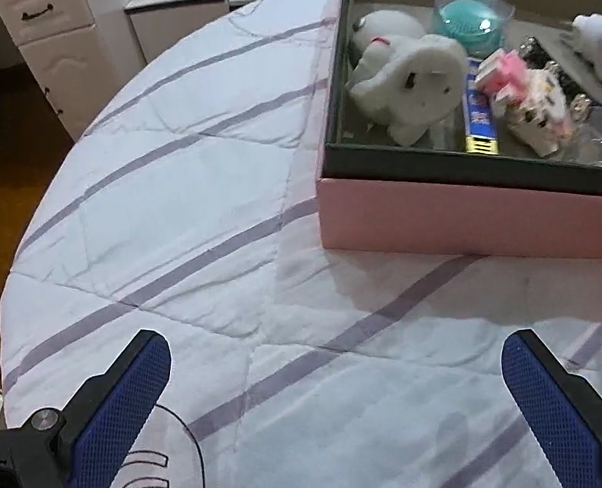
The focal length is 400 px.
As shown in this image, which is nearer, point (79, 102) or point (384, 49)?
point (384, 49)

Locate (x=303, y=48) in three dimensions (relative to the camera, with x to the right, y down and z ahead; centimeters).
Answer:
(0.0, -12.6, 23.9)

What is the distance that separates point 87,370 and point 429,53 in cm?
19.3

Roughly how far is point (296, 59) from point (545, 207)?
0.573ft

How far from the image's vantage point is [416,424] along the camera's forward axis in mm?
128

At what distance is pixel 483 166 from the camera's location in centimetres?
11.6

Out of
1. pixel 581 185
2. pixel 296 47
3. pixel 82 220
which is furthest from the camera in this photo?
pixel 296 47

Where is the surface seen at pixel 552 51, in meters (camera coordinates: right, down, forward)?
(0.182, -0.139, 0.226)

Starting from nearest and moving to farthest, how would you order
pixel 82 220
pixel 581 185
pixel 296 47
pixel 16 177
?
pixel 581 185
pixel 82 220
pixel 296 47
pixel 16 177

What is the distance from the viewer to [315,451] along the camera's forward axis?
12.7 centimetres

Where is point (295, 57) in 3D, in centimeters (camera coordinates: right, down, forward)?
(-0.5, -11.7, 23.4)

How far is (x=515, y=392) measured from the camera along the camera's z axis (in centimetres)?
9.6

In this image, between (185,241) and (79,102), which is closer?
(185,241)

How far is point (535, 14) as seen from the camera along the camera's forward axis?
0.813 feet

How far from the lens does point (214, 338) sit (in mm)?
150

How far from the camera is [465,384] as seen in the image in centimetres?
13.3

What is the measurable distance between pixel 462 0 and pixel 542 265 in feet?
0.56

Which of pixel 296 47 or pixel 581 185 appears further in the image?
pixel 296 47

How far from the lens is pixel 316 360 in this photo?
14.3cm

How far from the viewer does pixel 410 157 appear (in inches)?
4.67

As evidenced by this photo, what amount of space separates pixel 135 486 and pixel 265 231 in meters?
0.12

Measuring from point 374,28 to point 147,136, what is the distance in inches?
5.26
